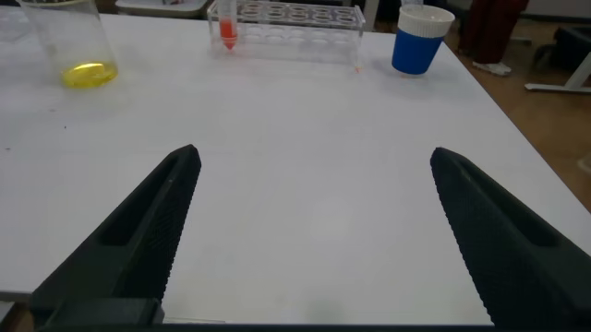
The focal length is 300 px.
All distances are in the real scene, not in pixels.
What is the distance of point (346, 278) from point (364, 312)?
1.10 inches

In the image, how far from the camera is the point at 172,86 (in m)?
0.429

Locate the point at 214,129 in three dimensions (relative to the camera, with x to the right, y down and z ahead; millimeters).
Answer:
(-95, -48, 364)

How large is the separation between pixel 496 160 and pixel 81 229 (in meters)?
0.435

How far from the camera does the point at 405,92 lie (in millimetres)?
450

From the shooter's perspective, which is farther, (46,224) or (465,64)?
(465,64)

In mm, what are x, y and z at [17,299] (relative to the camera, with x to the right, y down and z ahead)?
(-203, 96, 219)

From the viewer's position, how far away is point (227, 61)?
0.496 m

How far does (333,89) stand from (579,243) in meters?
0.325

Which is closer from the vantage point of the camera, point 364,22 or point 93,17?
point 93,17

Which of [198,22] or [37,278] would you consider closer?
[37,278]

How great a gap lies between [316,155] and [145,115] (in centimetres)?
22.2

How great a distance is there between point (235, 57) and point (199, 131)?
20.6 cm

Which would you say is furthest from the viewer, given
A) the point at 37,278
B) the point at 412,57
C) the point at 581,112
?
the point at 581,112

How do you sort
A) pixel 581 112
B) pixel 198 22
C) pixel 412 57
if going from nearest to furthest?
pixel 412 57 < pixel 198 22 < pixel 581 112

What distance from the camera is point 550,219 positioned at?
289mm

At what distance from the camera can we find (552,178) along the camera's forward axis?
33.1cm

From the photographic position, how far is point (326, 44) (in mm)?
488

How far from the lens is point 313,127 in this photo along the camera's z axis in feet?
1.233

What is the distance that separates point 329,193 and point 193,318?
0.529 ft

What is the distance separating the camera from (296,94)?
43.0 cm

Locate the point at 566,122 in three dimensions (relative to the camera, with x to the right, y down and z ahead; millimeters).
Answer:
(1623, -279, 1759)

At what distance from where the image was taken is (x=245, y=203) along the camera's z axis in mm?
285
